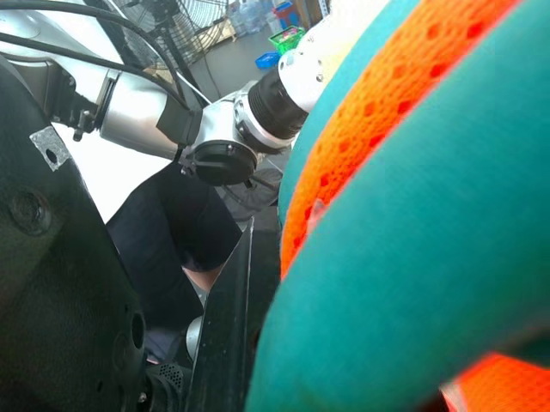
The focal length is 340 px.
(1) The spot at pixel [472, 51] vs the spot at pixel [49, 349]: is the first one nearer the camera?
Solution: Yes
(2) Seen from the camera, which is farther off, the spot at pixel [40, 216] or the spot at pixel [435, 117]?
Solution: spot at pixel [40, 216]
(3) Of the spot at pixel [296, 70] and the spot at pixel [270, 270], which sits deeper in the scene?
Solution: spot at pixel [296, 70]
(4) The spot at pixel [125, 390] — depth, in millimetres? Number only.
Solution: 262
